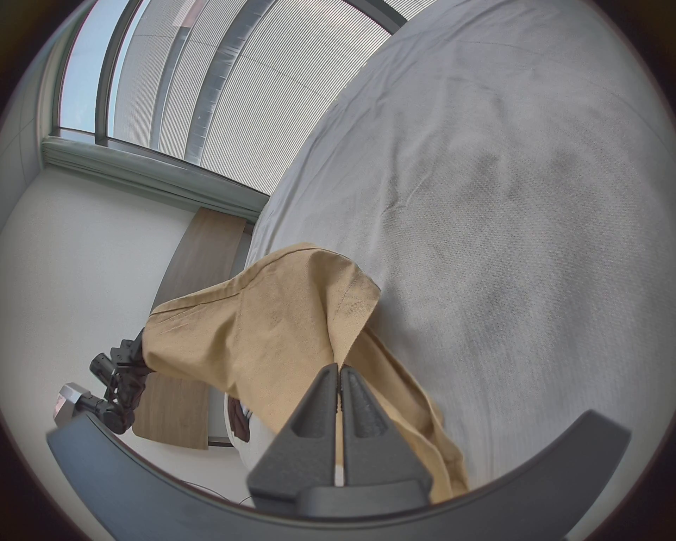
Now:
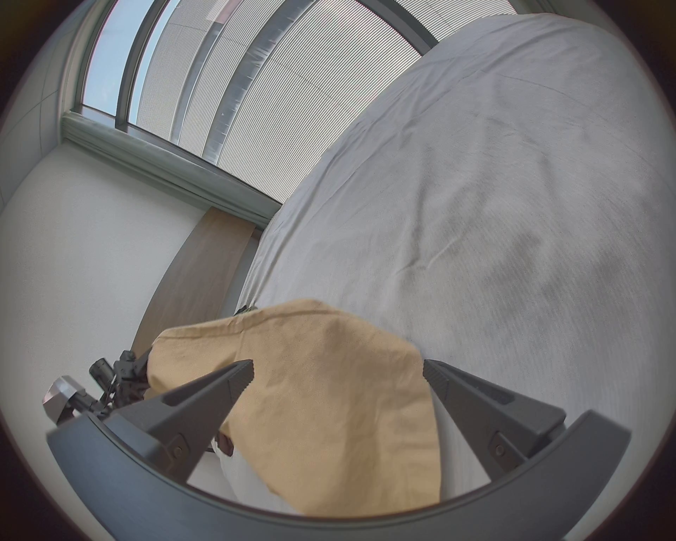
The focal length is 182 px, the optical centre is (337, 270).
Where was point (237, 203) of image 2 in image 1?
[225, 200]
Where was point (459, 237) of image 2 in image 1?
[430, 174]
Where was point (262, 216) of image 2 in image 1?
[252, 210]
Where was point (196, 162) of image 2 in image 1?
[179, 165]
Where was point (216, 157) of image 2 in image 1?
[198, 160]
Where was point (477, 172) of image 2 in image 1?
[440, 121]
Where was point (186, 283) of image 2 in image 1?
[185, 284]
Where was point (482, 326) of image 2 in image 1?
[460, 237]
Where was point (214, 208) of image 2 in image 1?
[204, 208]
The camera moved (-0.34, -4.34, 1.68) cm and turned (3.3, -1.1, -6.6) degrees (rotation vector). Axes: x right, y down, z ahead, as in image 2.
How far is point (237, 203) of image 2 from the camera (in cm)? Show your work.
Same point in image 1: (225, 200)
Lens distortion: too large to triangulate
Depth ≈ 116.8 cm
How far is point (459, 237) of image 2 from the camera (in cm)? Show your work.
Same point in image 1: (430, 174)
Lens distortion: too large to triangulate
Depth ≈ 13.4 cm
